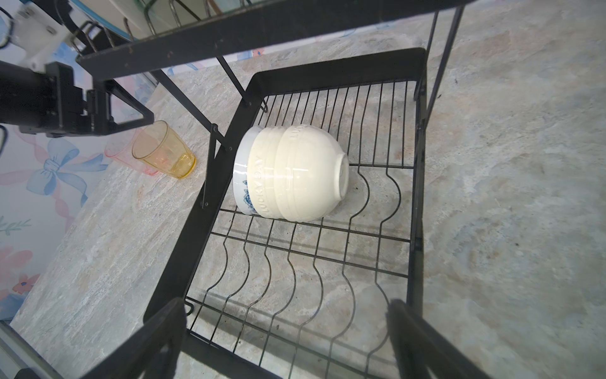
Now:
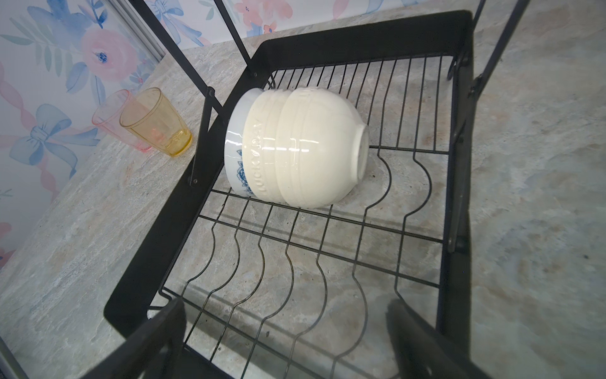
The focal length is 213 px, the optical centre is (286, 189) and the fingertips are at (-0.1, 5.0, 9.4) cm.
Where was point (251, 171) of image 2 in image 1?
[256, 197]
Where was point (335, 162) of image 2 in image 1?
[321, 185]
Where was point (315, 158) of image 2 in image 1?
[306, 183]
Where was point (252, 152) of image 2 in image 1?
[255, 183]
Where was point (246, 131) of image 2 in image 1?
[250, 165]
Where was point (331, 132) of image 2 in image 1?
[317, 161]
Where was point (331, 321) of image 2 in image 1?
[328, 311]
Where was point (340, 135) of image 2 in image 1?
[324, 163]
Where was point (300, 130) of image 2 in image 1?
[293, 162]
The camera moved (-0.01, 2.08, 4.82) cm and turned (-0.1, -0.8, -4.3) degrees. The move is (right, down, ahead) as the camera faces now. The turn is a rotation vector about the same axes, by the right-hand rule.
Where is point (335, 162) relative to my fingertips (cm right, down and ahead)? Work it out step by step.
Match in image 1: (321, 185)
Lens distortion: small
Corrected for the turn = (321, 185) rotated by (0.1, 0.8, 4.3) degrees = (324, 187)
Shift in y = 187 - 162 = 25 px
Pixels from centre = 187 - 189 = -2 px
Depth = (focal length * move down - pixels from centre * move ahead) / shift = (213 * 2.08 - (-2) * 4.82) / 25 = (443.04 - (-9.64)) / 25 = 452.68 / 25 = 18.1 cm
Right of the camera ~ 4.1 cm
Down from the camera ~ -2.1 cm
From the fingertips = (right, down, depth) - fingertips = (4.1, -2.1, 18.1) - (-0.1, 5.0, 9.4) = (4.2, -7.1, 8.7) cm
Between the fingers? no
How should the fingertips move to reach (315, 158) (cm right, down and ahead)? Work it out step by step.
Match in image 1: (306, 183)
Lens distortion: small
Corrected for the turn = (306, 183) rotated by (0.1, 0.8, 4.3) degrees = (309, 184)
Shift in y = 184 - 158 = 26 px
Pixels from centre = 184 - 189 = -5 px
Depth = (focal length * move down - pixels from centre * move ahead) / shift = (213 * 2.08 - (-5) * 4.82) / 26 = (443.04 - (-24.1)) / 26 = 467.14 / 26 = 18.0 cm
Right of the camera = (x - centre x) * depth / focal length = (315 - 286) * 18.0 / 213 = 2.5 cm
Down from the camera = (y - centre y) * depth / focal length = (158 - 189) * 18.0 / 213 = -2.6 cm
From the fingertips = (right, down, depth) - fingertips = (2.5, -2.6, 18.0) - (-0.1, 5.0, 9.4) = (2.6, -7.6, 8.6) cm
Between the fingers? no
